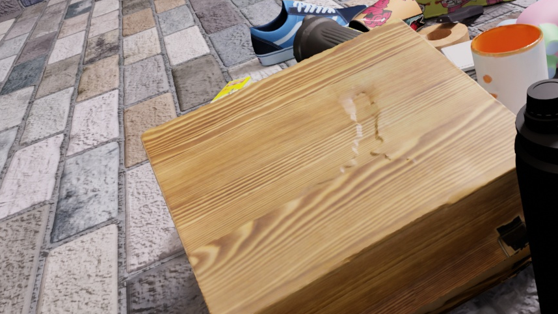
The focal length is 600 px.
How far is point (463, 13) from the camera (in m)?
1.002
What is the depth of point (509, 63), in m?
0.665
